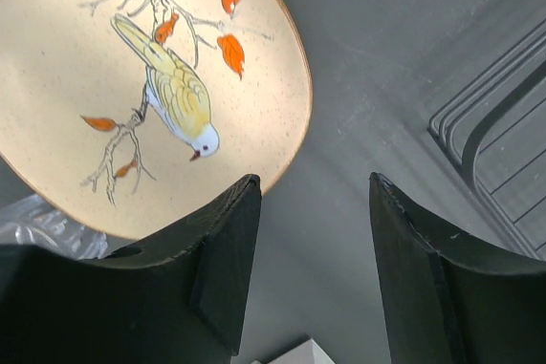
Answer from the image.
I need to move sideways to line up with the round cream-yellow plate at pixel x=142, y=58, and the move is eleven centimetres left.
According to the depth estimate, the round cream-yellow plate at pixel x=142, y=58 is twenty-four centimetres from the camera.
